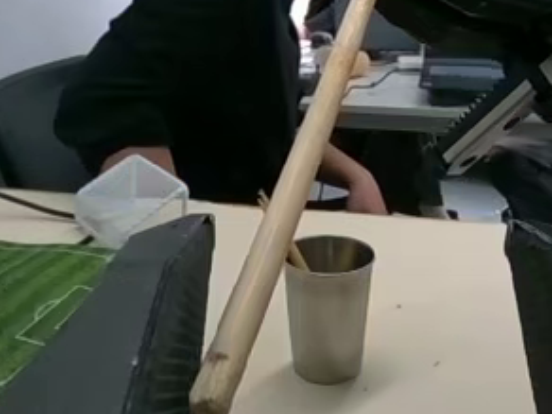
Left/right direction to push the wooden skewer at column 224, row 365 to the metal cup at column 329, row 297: right.
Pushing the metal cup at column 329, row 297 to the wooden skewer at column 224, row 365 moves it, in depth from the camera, closer
